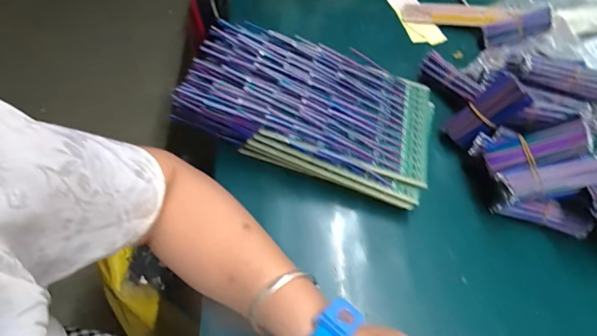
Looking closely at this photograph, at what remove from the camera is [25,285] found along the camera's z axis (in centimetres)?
19.0

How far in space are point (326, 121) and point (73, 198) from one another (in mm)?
266

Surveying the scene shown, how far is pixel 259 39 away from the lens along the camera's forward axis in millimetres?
477

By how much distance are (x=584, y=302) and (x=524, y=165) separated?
0.155 metres

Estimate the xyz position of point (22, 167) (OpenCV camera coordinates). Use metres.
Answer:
(-0.143, 0.000, 0.193)

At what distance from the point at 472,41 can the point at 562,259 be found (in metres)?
0.392

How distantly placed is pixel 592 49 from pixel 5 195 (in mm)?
740

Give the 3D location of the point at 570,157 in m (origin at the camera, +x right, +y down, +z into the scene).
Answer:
(0.291, -0.011, 0.398)

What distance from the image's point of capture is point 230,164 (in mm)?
462

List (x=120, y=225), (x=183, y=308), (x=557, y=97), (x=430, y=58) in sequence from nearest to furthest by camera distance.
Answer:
(x=120, y=225), (x=557, y=97), (x=430, y=58), (x=183, y=308)

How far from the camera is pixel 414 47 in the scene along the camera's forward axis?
25.05 inches

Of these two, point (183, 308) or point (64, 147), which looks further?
point (183, 308)

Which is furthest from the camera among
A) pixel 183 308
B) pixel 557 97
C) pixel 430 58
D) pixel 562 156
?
pixel 183 308

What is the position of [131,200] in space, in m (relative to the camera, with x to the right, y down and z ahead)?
(-0.127, 0.025, 0.283)

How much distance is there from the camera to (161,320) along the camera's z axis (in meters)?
0.647

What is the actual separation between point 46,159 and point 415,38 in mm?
589

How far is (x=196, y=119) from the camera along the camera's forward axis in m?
0.438

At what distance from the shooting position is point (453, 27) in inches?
26.23

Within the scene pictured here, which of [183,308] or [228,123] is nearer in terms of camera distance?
[228,123]

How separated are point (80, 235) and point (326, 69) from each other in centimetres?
33.1

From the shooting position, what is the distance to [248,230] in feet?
1.070

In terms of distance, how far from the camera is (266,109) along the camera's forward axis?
1.336ft

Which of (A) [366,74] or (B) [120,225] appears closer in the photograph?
(B) [120,225]
